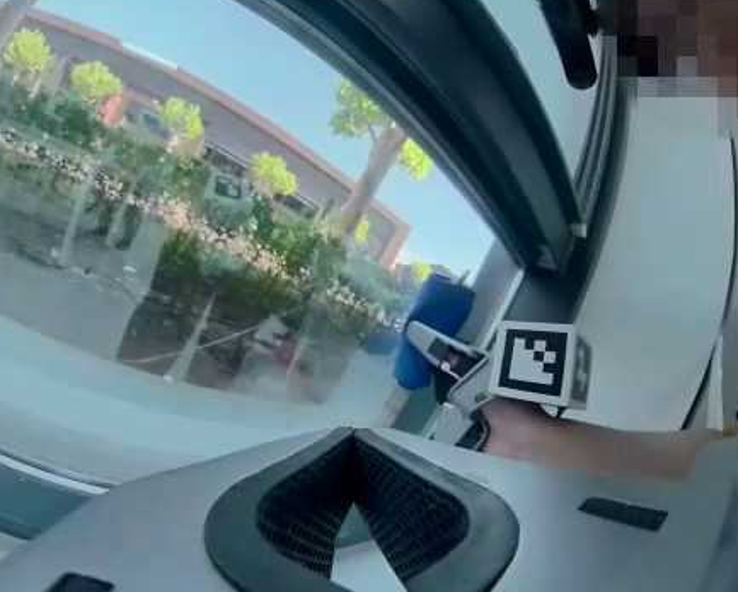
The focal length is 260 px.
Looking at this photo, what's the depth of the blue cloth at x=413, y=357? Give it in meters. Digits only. 0.312
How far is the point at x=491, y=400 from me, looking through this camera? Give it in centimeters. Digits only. 21.2
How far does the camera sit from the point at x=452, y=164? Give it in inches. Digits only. 12.1
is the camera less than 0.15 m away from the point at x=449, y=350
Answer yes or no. No
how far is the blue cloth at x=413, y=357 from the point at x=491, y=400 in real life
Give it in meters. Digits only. 0.116
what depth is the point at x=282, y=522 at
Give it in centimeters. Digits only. 5.8
